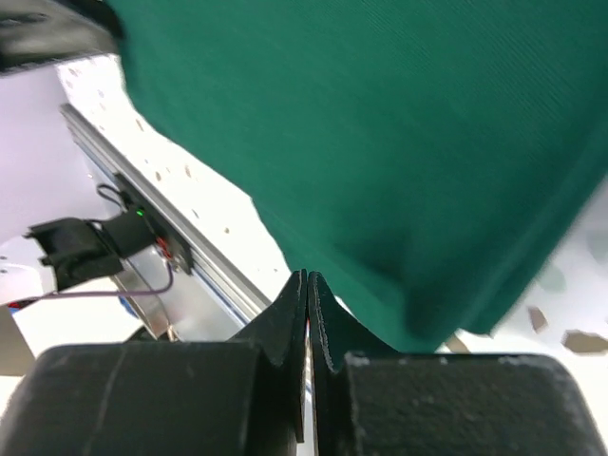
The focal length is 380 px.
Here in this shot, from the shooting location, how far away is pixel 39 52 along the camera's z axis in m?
0.213

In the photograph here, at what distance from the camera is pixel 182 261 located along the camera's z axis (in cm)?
52.4

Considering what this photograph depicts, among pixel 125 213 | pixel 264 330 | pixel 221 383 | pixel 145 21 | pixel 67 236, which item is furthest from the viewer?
pixel 125 213

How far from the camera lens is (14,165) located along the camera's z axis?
0.642 metres

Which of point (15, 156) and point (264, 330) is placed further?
point (15, 156)

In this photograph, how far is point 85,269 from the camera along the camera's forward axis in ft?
1.525

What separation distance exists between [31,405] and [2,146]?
30.55 inches

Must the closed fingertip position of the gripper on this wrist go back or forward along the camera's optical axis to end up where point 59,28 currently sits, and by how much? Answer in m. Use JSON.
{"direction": "forward", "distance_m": 0.056}

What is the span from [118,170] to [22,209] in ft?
0.898

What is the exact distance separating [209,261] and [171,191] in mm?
97

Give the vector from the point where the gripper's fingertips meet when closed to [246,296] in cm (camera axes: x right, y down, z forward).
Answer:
(-7.4, 5.5, 28.4)

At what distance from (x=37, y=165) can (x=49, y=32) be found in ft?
1.909

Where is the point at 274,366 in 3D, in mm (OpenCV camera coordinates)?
(-4, 15, 43)

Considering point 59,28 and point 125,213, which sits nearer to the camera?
point 59,28

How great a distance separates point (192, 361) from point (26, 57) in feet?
0.863

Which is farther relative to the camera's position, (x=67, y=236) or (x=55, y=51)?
(x=67, y=236)

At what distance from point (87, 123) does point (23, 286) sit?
0.994ft

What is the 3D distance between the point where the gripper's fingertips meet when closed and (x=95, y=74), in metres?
0.431

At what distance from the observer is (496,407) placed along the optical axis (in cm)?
3.1

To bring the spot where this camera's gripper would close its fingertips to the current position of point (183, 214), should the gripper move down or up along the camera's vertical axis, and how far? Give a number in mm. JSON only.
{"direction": "up", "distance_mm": 42}

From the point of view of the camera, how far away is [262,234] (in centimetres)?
32.1

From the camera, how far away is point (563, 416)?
30mm

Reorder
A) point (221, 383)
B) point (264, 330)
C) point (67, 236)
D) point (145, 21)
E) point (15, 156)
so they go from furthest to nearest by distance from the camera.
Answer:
point (15, 156) → point (67, 236) → point (145, 21) → point (264, 330) → point (221, 383)

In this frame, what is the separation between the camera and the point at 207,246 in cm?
45.5

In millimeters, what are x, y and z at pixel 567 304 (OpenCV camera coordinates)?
(104, 29, 150)

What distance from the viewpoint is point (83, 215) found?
795mm

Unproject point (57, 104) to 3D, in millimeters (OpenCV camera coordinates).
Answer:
(-439, -223, 638)
